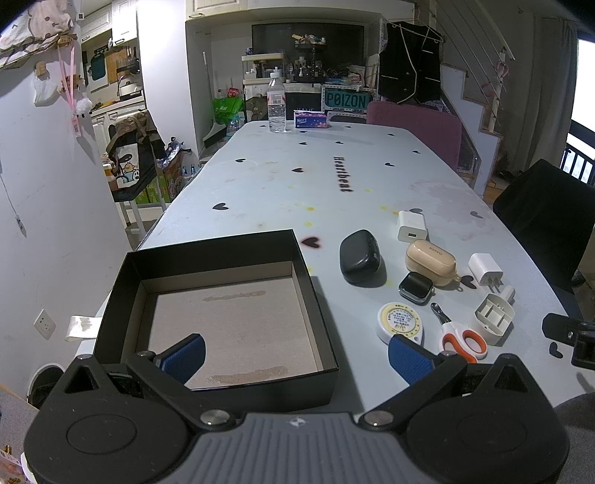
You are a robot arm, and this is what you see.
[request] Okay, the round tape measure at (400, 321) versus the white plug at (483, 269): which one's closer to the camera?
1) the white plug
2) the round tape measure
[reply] 2
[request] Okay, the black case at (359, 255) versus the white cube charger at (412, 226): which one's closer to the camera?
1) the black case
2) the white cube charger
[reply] 1
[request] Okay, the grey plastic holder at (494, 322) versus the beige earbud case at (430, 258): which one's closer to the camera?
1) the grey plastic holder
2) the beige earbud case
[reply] 1
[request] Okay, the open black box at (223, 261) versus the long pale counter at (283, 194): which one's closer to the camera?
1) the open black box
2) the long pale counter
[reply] 1
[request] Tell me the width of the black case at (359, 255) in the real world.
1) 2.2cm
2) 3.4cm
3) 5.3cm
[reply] 3
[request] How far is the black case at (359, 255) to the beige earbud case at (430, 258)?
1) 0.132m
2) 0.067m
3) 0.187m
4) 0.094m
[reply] 4
